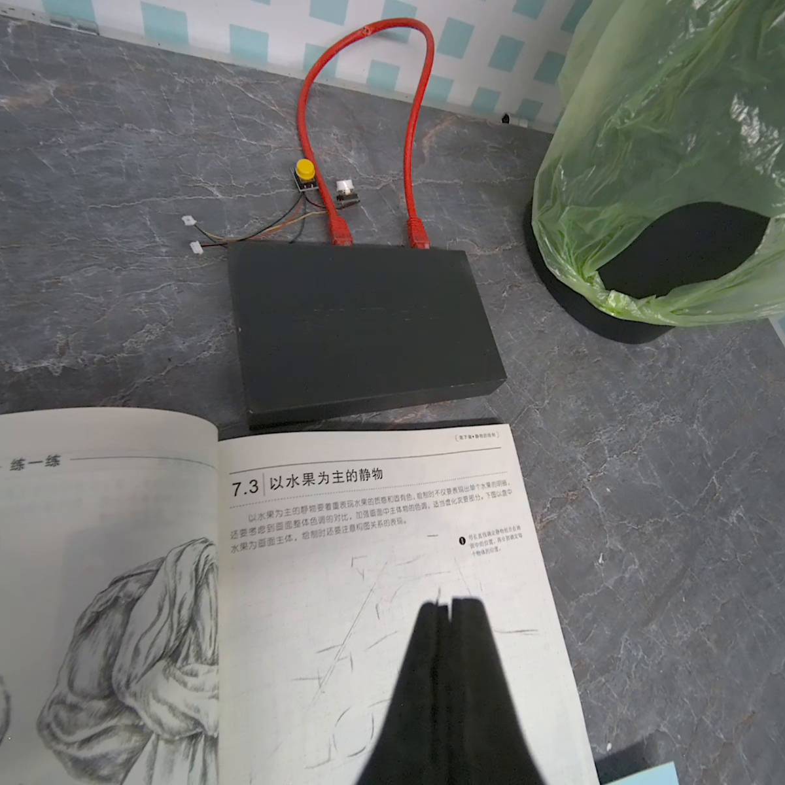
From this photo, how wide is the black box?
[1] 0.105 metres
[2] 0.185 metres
[1] 0.105 metres
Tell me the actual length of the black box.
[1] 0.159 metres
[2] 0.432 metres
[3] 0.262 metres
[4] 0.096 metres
[1] 0.159 metres
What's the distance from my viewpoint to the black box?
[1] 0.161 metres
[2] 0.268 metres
[2] 0.268 metres
